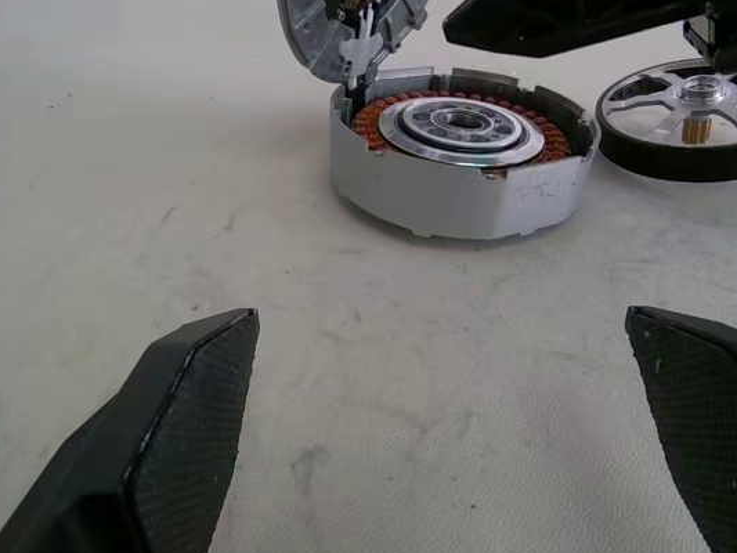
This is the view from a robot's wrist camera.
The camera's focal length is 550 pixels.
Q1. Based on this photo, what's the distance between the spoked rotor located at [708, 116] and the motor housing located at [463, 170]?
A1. Straight-line distance, the spoked rotor located at [708, 116] to the motor housing located at [463, 170]: 132 mm.

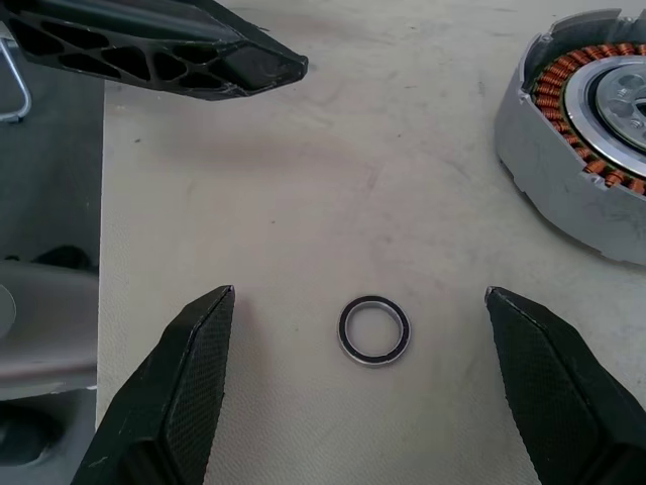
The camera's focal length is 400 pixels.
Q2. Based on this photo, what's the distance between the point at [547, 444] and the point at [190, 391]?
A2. Straight-line distance, the point at [547, 444] to the point at [190, 391]: 66 mm.

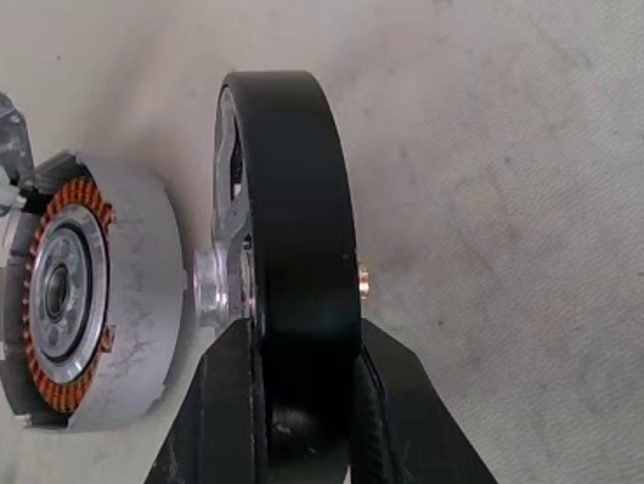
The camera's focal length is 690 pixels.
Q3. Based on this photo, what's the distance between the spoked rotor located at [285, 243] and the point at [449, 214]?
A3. Straight-line distance, the spoked rotor located at [285, 243] to the point at [449, 214]: 70 mm.

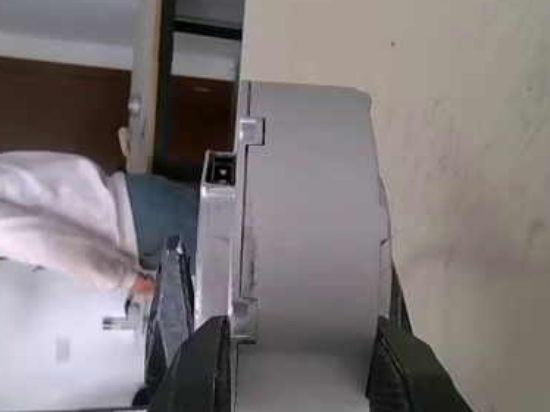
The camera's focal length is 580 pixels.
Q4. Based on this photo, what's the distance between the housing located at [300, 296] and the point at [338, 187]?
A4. Straight-line distance, the housing located at [300, 296] to the point at [338, 187]: 19 mm.

